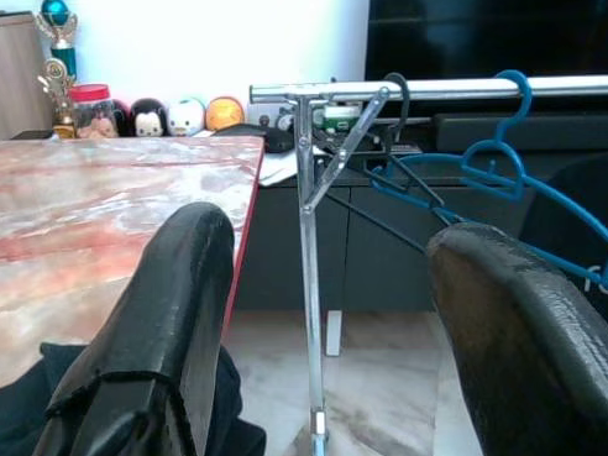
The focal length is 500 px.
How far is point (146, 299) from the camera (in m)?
0.068
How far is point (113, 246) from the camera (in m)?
0.436
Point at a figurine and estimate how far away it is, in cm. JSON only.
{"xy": [185, 114], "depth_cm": 128.5}
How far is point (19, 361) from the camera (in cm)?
30.0
